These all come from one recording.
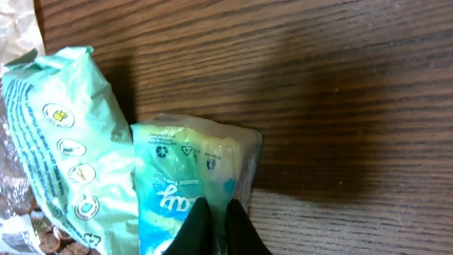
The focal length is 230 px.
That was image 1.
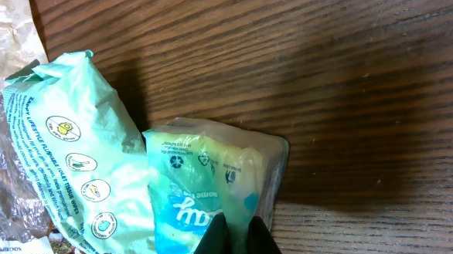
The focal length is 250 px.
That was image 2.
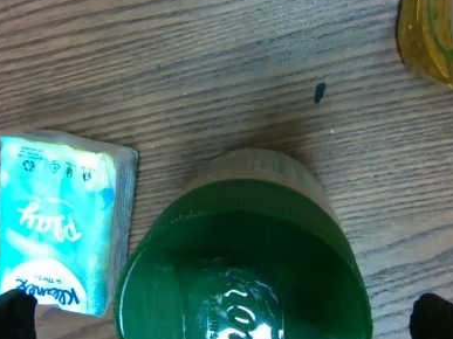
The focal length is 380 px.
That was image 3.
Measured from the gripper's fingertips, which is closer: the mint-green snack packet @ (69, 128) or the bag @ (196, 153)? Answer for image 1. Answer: the bag
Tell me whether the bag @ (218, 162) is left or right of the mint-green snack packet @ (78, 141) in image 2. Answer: right
